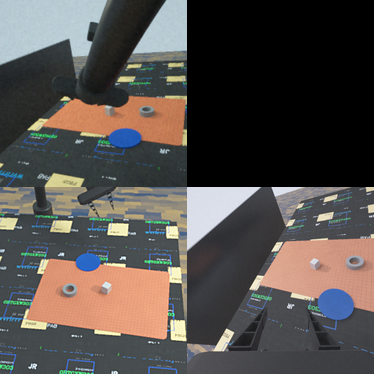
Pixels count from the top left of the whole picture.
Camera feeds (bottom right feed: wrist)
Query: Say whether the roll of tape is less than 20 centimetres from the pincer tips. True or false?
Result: false
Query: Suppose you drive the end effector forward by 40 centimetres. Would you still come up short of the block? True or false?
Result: false
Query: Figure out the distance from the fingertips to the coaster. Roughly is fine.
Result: 20 centimetres
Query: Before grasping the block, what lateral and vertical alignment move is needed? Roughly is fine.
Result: 11 centimetres right, then 3 centimetres up
